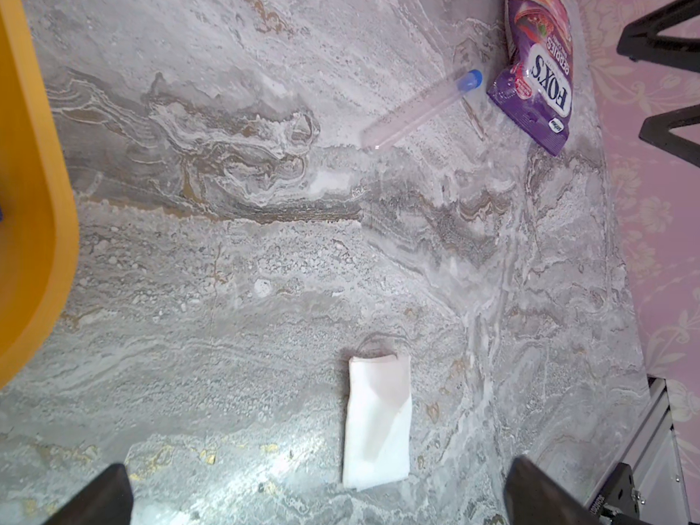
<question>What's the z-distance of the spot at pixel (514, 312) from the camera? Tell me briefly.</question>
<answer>The camera is 38.2 cm from the spot at pixel (514, 312).</answer>
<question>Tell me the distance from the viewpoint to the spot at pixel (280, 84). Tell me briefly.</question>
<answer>Estimated at 23.3 cm.</answer>
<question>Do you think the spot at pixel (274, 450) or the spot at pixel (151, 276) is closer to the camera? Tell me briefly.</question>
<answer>It's the spot at pixel (151, 276).</answer>
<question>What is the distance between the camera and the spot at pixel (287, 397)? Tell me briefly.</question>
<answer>About 21.8 cm.</answer>
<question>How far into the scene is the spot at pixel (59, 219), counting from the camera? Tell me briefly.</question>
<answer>Roughly 10.1 cm from the viewpoint.</answer>
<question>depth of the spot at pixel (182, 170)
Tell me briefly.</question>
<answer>Approximately 19.0 cm.</answer>
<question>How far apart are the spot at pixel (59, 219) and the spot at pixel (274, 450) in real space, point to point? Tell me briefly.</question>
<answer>My estimate is 15.9 cm.</answer>
